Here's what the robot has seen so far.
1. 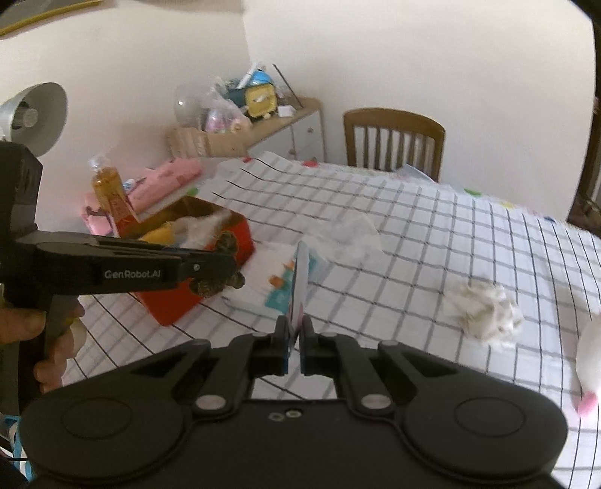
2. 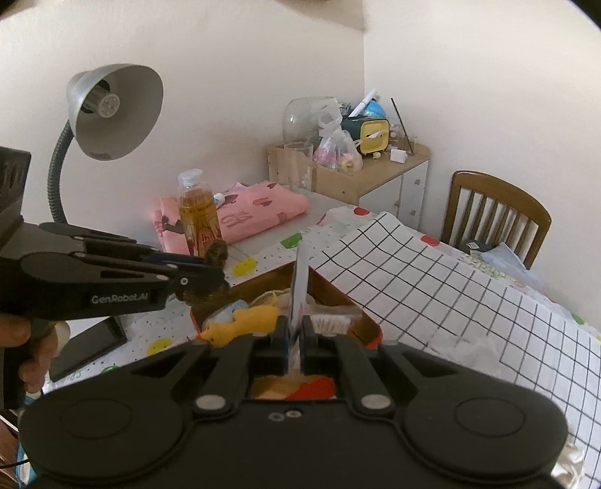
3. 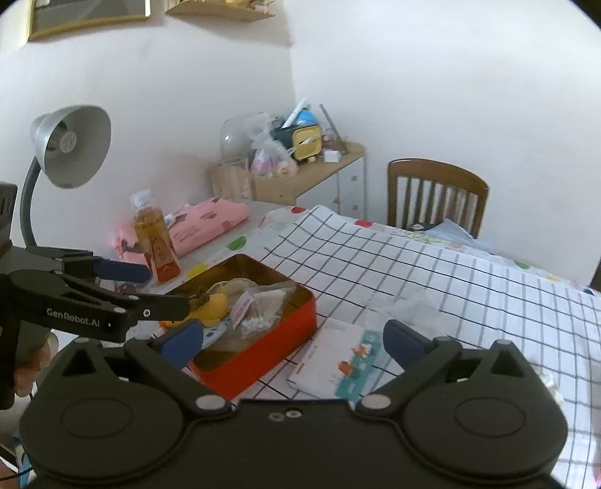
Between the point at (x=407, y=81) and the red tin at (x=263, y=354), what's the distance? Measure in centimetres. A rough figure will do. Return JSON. {"answer_cm": 113}
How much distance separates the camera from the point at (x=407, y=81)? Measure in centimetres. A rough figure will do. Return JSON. {"answer_cm": 91}
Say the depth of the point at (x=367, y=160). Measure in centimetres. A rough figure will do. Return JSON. {"answer_cm": 120}
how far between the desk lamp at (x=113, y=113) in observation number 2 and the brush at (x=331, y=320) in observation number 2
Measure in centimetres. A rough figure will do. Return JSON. {"answer_cm": 40}
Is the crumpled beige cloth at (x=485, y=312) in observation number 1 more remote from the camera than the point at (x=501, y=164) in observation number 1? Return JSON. {"answer": false}
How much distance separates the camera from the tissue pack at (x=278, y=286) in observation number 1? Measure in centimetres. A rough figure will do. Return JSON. {"answer_cm": 33}
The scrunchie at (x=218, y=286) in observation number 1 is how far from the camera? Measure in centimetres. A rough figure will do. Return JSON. {"answer_cm": 22}
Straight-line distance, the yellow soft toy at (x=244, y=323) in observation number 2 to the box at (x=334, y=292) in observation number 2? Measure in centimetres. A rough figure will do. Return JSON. {"answer_cm": 13}
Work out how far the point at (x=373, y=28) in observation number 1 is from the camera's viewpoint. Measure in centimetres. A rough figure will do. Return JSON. {"answer_cm": 81}
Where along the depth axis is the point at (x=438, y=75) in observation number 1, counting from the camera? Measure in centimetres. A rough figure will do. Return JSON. {"answer_cm": 83}
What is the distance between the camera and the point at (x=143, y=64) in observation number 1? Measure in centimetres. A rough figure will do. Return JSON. {"answer_cm": 68}
